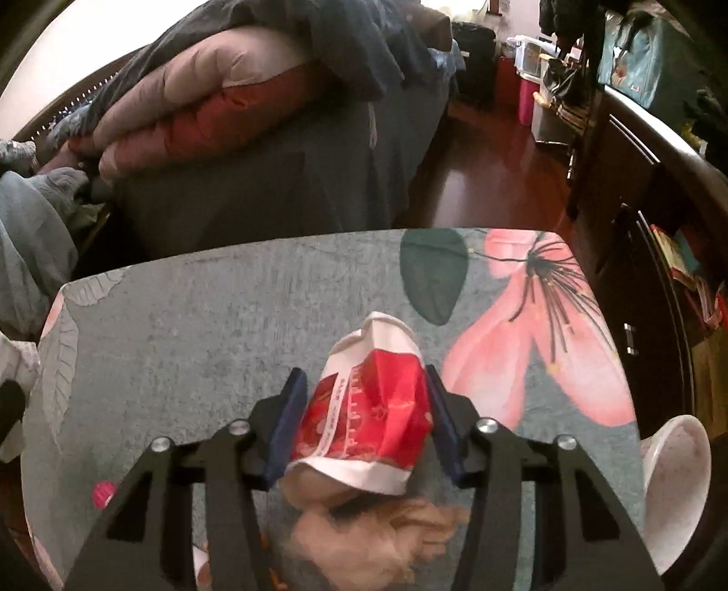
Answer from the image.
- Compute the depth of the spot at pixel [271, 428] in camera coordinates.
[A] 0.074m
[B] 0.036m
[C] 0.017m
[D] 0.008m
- A
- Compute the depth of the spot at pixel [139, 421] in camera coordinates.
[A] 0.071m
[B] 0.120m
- B
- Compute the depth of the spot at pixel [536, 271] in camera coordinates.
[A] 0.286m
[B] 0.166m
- B
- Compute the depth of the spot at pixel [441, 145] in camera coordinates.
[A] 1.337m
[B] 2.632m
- A
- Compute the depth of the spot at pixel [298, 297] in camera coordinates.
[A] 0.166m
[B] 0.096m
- A
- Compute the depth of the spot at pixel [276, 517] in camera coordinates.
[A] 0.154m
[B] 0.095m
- B
